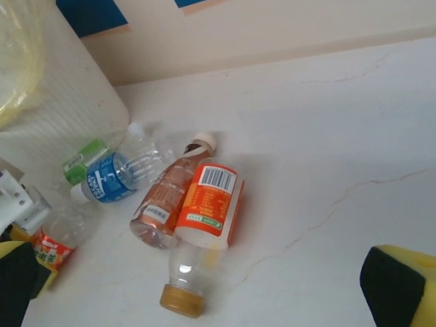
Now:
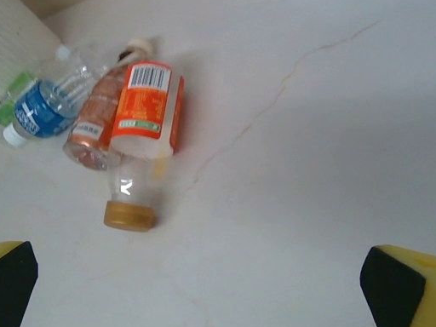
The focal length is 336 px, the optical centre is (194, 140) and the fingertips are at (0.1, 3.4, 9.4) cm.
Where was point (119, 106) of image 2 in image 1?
[187, 198]
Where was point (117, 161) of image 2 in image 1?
[174, 243]
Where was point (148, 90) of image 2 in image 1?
[216, 190]
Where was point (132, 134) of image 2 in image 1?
[197, 227]
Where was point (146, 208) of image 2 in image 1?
[199, 297]
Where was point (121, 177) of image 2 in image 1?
[180, 263]
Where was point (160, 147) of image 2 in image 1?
[218, 242]
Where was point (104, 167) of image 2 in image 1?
[161, 246]
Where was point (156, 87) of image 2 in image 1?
[223, 188]
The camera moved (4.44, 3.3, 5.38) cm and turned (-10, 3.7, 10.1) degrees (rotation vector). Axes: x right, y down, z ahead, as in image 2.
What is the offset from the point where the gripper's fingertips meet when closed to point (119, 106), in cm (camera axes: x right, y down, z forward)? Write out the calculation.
Same point in image 1: (187, 198)
Lens distortion: small
Without the rotation = (187, 198) rotated by (10, -3.7, -10.1) degrees = (171, 141)
Disparity in x = 171 - 119 = 52 px
Pixels from centre = 171 - 194 = -23 px
Depth = (focal length × move right - pixels from centre × move ahead) / disparity = (336 × 4.44 - (-23) × 5.38) / 52 = (1491.84 - (-123.74)) / 52 = 1615.58 / 52 = 31.1 cm
Right of the camera = (x - centre x) × depth / focal length = (119 - 194) × 31.1 / 336 = -6.9 cm
Down from the camera = (y - centre y) × depth / focal length = (106 - 140) × 31.1 / 336 = -3.1 cm
From the fingertips = (right, down, depth) - fingertips = (-6.9, -3.1, 31.1) - (0.1, 3.4, 9.4) = (-7.0, -6.5, 21.7) cm
Between the fingers? no
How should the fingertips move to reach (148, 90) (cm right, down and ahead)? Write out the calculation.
Same point in image 1: (216, 190)
Lens distortion: small
Without the rotation = (216, 190) rotated by (10, -3.7, -10.1) degrees = (197, 129)
Disparity in x = 197 - 148 = 49 px
Pixels from centre = 197 - 194 = 3 px
Depth = (focal length × move right - pixels from centre × move ahead) / disparity = (336 × 4.44 - 3 × 5.38) / 49 = (1491.84 - 16.14) / 49 = 1475.7 / 49 = 30.1 cm
Right of the camera = (x - centre x) × depth / focal length = (148 - 194) × 30.1 / 336 = -4.1 cm
Down from the camera = (y - centre y) × depth / focal length = (90 - 140) × 30.1 / 336 = -4.5 cm
From the fingertips = (right, down, depth) - fingertips = (-4.1, -4.5, 30.1) - (0.1, 3.4, 9.4) = (-4.2, -7.9, 20.7) cm
Between the fingers? no
